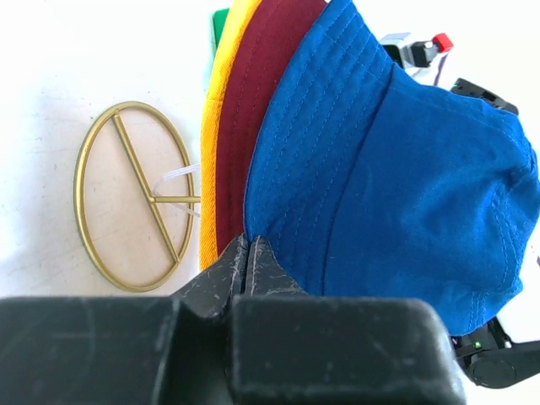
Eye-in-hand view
How far from the camera would you say point 378,172 is? (Unit: cm) Tell me briefly. The camera is 15.4 centimeters from point 378,172.
Depth check: is point 89,148 in front of point 363,224 from the camera's point of view? Write 1 for yes and 0 for no. 0
depth of point 353,110
(Unit: cm) Tell me briefly. Estimated at 15.8 centimeters.
Can you estimate how far point 153,156 is from point 89,148? (Unit: cm) Tell me briefly. Around 7.0 centimeters.
Estimate how far from the lens point 424,180 is. (Unit: cm) Tell me briefly. It's about 15.3 centimeters away.
Range to point 322,184? (Unit: cm) Tell me briefly. 15.1 centimeters from the camera.
So how far away from us is point 153,156 in this picture? (Unit: cm) Tell me briefly. Close to 27.0 centimeters.
